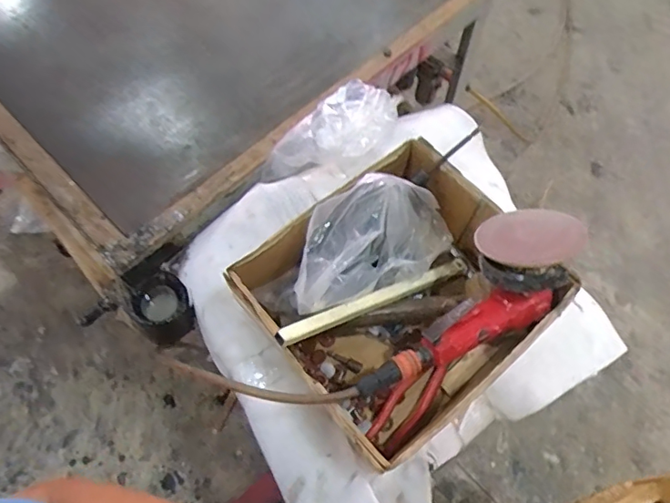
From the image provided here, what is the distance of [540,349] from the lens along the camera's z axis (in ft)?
2.382

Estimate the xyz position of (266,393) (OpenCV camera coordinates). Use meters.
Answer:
(-0.073, 0.150, 0.560)

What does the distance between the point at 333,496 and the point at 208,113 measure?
0.631 metres

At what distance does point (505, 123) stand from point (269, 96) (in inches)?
42.29

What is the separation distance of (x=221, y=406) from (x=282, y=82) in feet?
2.823

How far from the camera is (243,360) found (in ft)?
2.334

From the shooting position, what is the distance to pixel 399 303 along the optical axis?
0.660 m

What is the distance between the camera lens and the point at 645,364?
1.379m

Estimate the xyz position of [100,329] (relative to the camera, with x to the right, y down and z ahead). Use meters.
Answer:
(-0.698, 0.232, 1.586)

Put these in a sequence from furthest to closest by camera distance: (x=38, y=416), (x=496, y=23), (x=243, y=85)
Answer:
1. (x=496, y=23)
2. (x=38, y=416)
3. (x=243, y=85)

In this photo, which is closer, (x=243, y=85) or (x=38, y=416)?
(x=243, y=85)

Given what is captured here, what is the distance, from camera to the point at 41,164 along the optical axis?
842mm

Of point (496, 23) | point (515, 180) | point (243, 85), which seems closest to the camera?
point (243, 85)

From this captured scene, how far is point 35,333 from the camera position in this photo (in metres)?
1.545

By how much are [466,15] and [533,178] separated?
31.83 inches

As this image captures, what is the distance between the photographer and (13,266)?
1584mm

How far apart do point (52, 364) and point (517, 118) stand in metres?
1.582

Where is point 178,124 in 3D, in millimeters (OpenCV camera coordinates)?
(-265, -216, 901)

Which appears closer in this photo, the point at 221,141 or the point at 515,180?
the point at 221,141

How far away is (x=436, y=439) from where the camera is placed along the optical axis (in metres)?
0.677

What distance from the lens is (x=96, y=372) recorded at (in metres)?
1.427

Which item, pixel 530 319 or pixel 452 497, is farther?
pixel 452 497

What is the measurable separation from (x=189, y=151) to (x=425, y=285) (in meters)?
0.438
